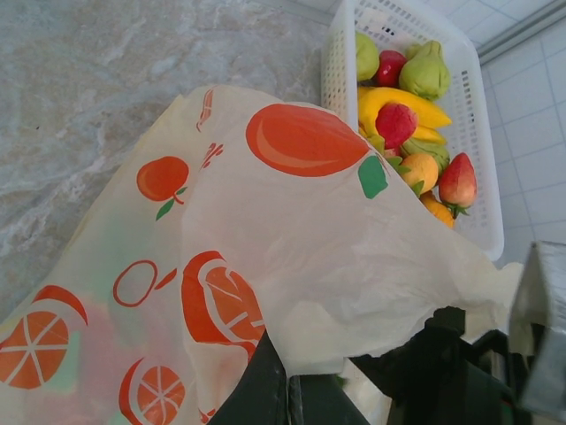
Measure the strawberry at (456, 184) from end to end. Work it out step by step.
Physical size ≈ 7.3 cm
Edges: (452, 160), (462, 213)
Apparent size = √((462 − 452)² + (213 − 160)²) = 54 px
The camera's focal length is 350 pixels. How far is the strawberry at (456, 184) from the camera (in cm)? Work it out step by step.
Depth = focal length × physical size / apparent size = 350 × 7.3 / 54 = 47.3 cm
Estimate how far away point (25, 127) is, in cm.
29.4
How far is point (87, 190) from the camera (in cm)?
30.8
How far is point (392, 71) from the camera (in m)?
0.48
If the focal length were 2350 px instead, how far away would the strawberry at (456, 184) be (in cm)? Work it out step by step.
Depth = focal length × physical size / apparent size = 2350 × 7.3 / 54 = 317.7 cm
